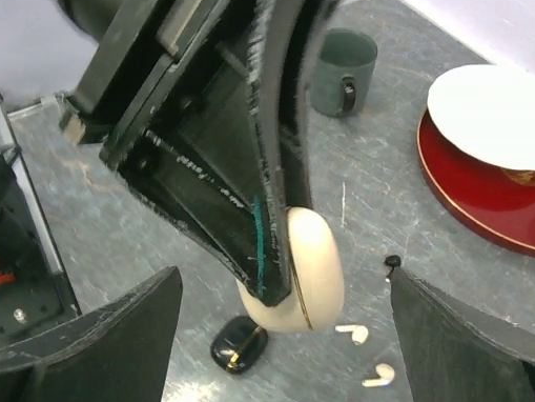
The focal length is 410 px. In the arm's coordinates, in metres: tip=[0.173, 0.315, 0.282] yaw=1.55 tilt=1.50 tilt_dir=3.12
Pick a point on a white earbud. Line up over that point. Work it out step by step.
White earbud: pixel (385, 372)
Where the gripper would land: (285, 291)
Offset right in the picture ≈ 0.098 m
Offset up in the picture ≈ 0.041 m (measured parallel to the ground, though from here the point appears below the landing spot)
Picture right, in the arm's axes = (cos(yaw), sin(yaw)) = (cos(1.55), sin(1.55)) = (0.021, 1.000)
Picture up, in the arm's axes = (-sin(yaw), cos(yaw)) = (-1.000, 0.021)
Move = offset right * picture right + offset up * picture up = 0.098 * (0.021, 1.000) + 0.041 * (-1.000, 0.021) = (-0.039, 0.099) m
Goal = tip + move = (0.173, 0.315) + (-0.039, 0.099) = (0.134, 0.414) m
Distance to move = sqrt((-0.039)^2 + 0.099^2) = 0.106 m
Lined up to begin with (within 0.02 m)? 0.106 >= 0.02, so no
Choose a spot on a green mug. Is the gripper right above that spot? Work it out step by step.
Green mug: pixel (348, 72)
Where the gripper would land: (285, 291)
Offset right in the picture ≈ 0.081 m
Offset up in the picture ≈ 0.385 m
Picture right, in the arm's axes = (cos(yaw), sin(yaw)) = (cos(1.55), sin(1.55)) = (0.021, 1.000)
Picture up, in the arm's axes = (-sin(yaw), cos(yaw)) = (-1.000, 0.021)
Move = offset right * picture right + offset up * picture up = 0.081 * (0.021, 1.000) + 0.385 * (-1.000, 0.021) = (-0.383, 0.089) m
Goal = tip + move = (0.173, 0.315) + (-0.383, 0.089) = (-0.210, 0.404) m
Distance to move = sqrt((-0.383)^2 + 0.089^2) = 0.393 m
Lined up (within 0.02 m)? 0.393 >= 0.02, so no
